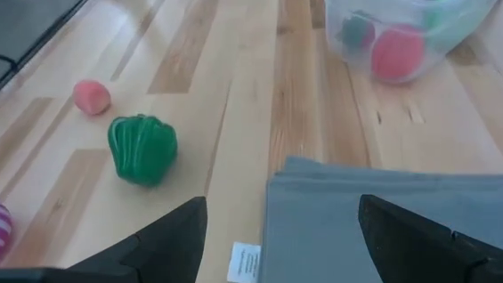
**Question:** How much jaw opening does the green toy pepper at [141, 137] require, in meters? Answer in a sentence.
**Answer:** My estimate is 0.046m.

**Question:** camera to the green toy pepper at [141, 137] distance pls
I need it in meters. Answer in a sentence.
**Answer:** It's 0.210m away.

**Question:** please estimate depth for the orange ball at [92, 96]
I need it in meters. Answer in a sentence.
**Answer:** That's 0.277m.

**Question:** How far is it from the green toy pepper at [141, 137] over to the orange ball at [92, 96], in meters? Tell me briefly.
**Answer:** Roughly 0.109m in a straight line.

